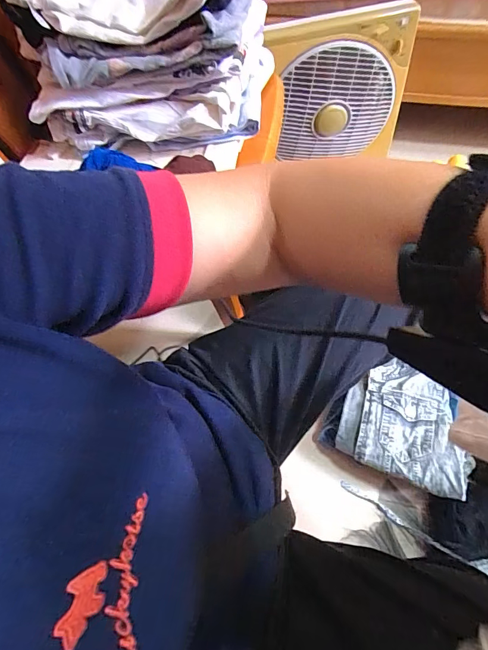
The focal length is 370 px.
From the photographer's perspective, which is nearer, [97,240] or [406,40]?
[97,240]

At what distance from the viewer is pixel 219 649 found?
13.24 inches

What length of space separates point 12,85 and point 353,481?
2.845 ft

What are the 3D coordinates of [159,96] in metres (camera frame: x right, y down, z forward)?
(-0.112, -0.310, 0.480)

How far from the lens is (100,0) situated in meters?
0.421

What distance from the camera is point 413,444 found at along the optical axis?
66.5 cm

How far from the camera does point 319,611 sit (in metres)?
0.380

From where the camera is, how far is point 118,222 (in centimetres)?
18.8

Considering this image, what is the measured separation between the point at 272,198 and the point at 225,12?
1.135 feet

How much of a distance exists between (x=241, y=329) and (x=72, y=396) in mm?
286

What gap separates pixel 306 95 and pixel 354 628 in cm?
97.1

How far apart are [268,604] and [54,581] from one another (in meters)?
0.236

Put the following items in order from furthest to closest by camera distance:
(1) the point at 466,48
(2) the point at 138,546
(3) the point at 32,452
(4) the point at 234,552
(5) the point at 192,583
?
(1) the point at 466,48, (4) the point at 234,552, (5) the point at 192,583, (2) the point at 138,546, (3) the point at 32,452

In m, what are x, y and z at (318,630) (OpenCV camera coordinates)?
(0.070, 0.274, 0.371)

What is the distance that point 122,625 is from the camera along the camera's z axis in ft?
0.819

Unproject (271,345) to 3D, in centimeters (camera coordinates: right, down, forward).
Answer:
(3.6, 2.3, 47.9)

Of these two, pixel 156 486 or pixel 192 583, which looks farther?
pixel 192 583

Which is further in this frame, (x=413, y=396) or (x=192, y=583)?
(x=413, y=396)

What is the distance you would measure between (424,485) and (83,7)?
0.832 metres

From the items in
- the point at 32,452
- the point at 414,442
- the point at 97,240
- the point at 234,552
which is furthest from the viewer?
the point at 414,442

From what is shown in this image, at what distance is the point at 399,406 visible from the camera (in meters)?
0.689

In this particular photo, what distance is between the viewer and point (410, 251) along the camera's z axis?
0.160 m

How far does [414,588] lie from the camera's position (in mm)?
378
